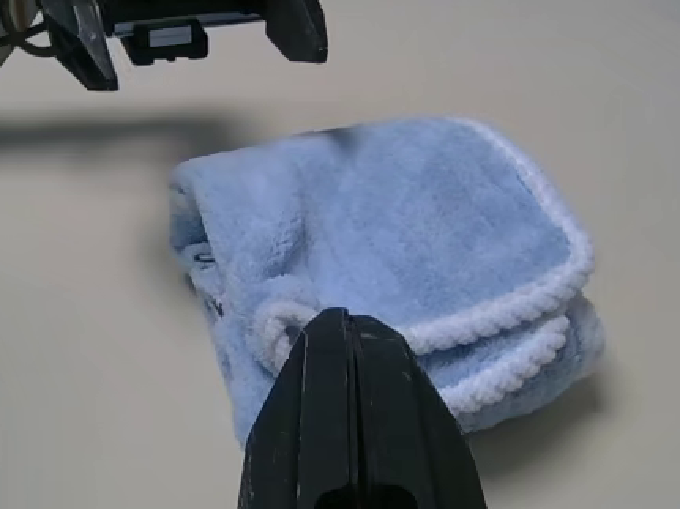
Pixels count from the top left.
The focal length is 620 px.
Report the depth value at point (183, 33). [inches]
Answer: Roughly 11.1 inches
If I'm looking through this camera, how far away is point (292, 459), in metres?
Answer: Roughly 0.084 metres
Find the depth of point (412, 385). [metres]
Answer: Roughly 0.099 metres
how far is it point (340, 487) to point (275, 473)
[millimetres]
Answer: Roughly 9 millimetres
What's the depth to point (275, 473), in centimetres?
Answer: Roughly 8.2 centimetres
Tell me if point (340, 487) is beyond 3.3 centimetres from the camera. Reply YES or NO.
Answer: YES
